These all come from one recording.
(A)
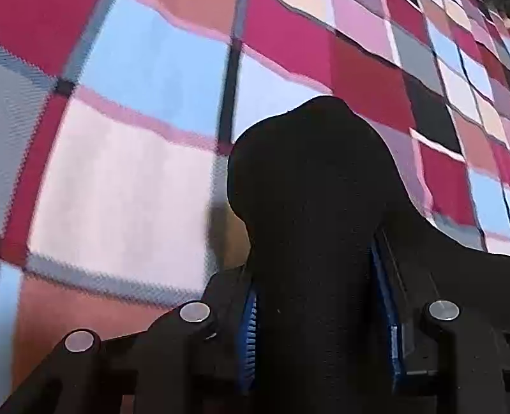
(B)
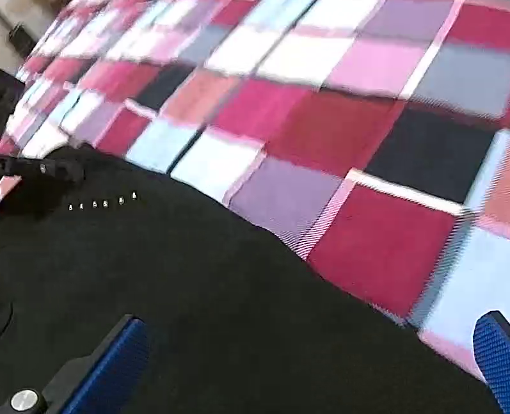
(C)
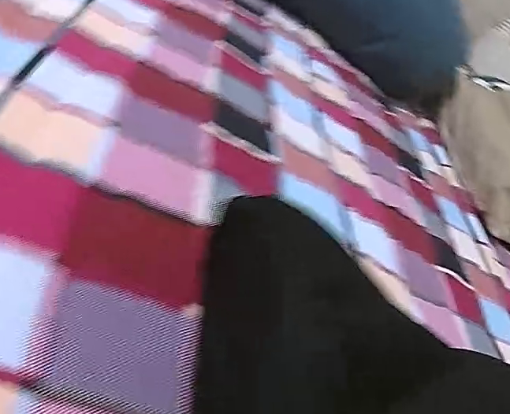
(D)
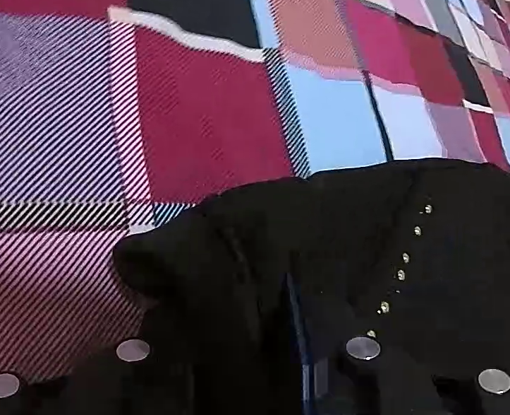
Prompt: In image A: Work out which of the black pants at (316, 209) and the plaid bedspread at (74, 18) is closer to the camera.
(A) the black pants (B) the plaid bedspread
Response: (A)

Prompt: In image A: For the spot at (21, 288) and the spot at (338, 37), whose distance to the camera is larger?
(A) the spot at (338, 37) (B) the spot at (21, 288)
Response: (A)

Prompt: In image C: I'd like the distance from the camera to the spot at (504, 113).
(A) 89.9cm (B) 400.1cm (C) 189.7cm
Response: (A)

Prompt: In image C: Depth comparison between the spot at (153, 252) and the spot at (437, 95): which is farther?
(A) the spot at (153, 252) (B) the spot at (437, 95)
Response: (B)

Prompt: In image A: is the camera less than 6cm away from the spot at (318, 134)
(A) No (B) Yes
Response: (A)

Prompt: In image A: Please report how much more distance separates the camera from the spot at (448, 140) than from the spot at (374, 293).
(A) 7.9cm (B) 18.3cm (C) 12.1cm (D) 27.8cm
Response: (B)

